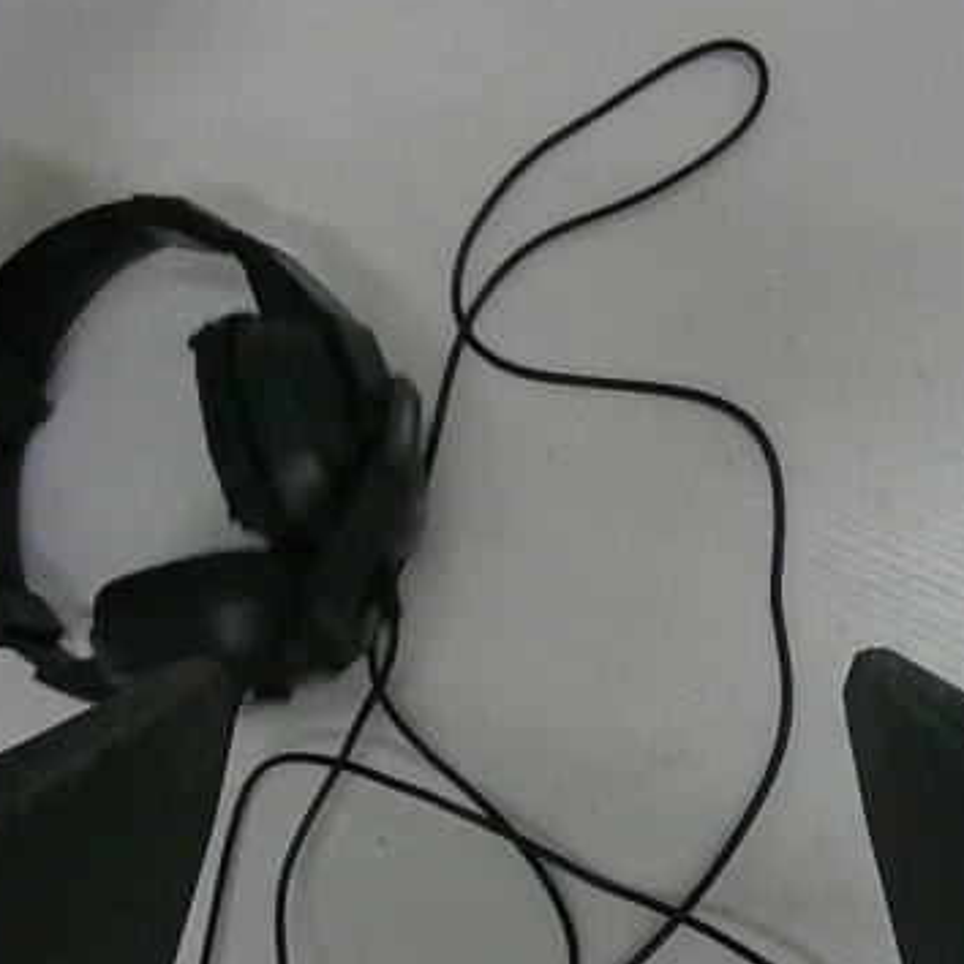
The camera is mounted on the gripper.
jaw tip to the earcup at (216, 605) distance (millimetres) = 203
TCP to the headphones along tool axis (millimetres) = 154
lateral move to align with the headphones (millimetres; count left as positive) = 73
